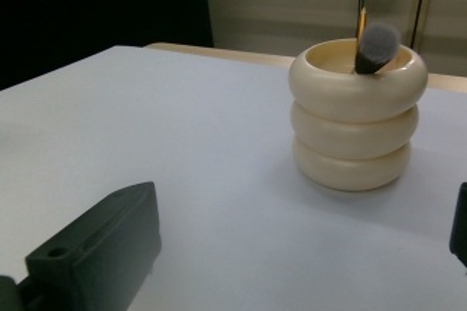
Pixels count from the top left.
| nearer of the cream holder near <354, 110> and the brush near <380, 39> | brush |
| width of the brush near <380, 39> (cm) | 2.3 |
